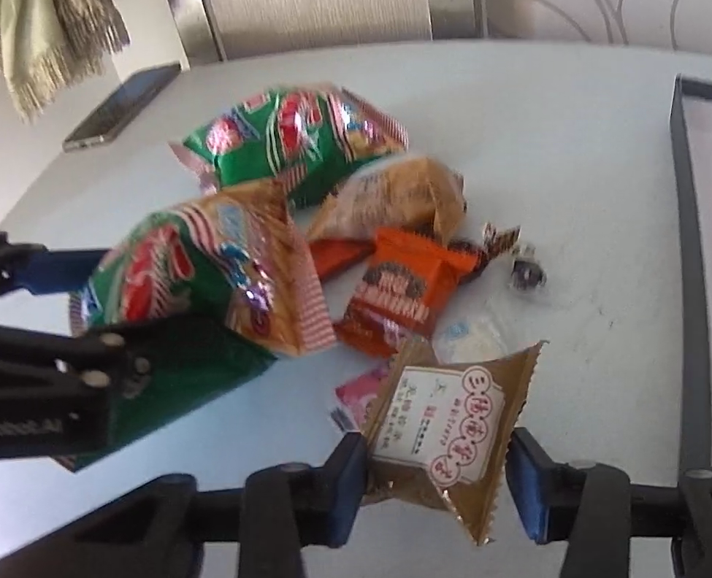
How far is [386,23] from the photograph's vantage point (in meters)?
0.570

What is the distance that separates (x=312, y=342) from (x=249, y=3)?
0.572m

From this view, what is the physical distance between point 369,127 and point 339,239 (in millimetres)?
77

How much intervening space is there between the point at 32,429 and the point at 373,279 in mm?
173

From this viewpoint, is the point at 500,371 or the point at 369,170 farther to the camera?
the point at 369,170

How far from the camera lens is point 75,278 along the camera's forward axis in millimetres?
217

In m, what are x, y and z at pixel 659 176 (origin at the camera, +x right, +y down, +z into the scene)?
(0.194, -0.076, 0.306)

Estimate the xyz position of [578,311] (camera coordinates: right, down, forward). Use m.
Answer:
(0.109, 0.011, 0.249)

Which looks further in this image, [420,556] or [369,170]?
[369,170]

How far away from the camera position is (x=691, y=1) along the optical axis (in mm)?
467

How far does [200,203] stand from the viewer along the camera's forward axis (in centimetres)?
19.7

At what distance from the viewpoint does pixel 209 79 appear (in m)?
0.558

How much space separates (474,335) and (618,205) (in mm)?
130

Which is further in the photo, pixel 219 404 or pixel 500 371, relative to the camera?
pixel 219 404

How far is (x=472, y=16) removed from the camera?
0.527 m

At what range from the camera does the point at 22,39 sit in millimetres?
472

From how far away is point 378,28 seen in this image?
57.8 centimetres

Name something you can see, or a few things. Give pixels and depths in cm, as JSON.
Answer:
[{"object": "box", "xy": [694, 271], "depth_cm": 20.9}, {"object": "brown pastry packet", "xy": [445, 433], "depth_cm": 12.8}]
